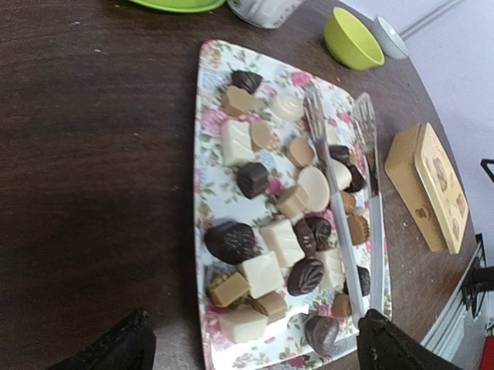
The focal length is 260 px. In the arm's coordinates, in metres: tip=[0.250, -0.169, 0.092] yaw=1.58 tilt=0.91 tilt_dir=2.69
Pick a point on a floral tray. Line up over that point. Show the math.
Floral tray: at (283, 348)
Going straight down, the gripper lands at: (201, 310)
Offset right in the image ≈ 0.074 m
Offset up in the image ≈ -0.037 m
Image right, in the arm's axes = (cos(yaw), sin(yaw)) = (cos(1.58), sin(1.58)) = (-0.009, 1.000)
Image up, in the arm's axes = (-sin(yaw), cos(yaw)) = (-1.000, -0.009)
Move = offset right * image right + offset up * image up = 0.074 * (-0.009, 1.000) + (-0.037) * (-1.000, -0.009) = (0.036, 0.074) m
New position = tip + move = (0.250, -0.169) + (0.036, 0.074) = (0.286, -0.095) m
Length of the move = sqrt(0.036^2 + 0.074^2) = 0.082 m
Lined up before moving (within 0.02 m)? 0.082 >= 0.02, so no
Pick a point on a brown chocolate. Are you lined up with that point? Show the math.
Brown chocolate: at (239, 102)
Going straight down, the gripper lands at: (201, 310)
Offset right in the image ≈ 0.018 m
Offset up in the image ≈ 0.160 m
Image right, in the arm's axes = (cos(yaw), sin(yaw)) = (cos(1.58), sin(1.58)) = (-0.009, 1.000)
Image up, in the arm's axes = (-sin(yaw), cos(yaw)) = (-1.000, -0.009)
Move = offset right * image right + offset up * image up = 0.018 * (-0.009, 1.000) + 0.160 * (-1.000, -0.009) = (-0.160, 0.017) m
New position = tip + move = (0.250, -0.169) + (-0.160, 0.017) = (0.090, -0.152) m
Length of the move = sqrt((-0.160)^2 + 0.017^2) = 0.161 m
Lined up (within 0.02 m)? 0.161 >= 0.02, so no
